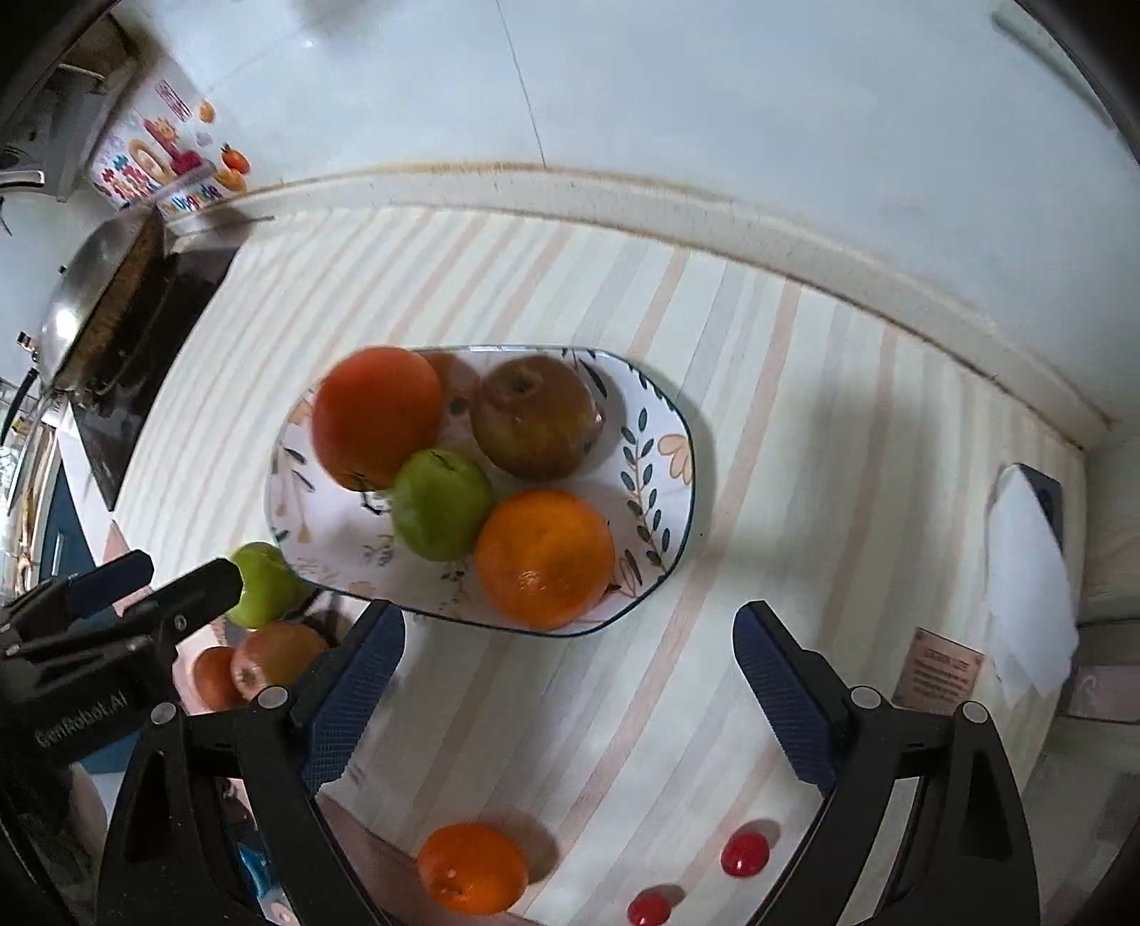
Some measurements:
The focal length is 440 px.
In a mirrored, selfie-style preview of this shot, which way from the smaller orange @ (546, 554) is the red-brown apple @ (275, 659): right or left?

right

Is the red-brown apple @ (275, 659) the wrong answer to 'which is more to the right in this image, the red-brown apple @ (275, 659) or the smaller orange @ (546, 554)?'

yes

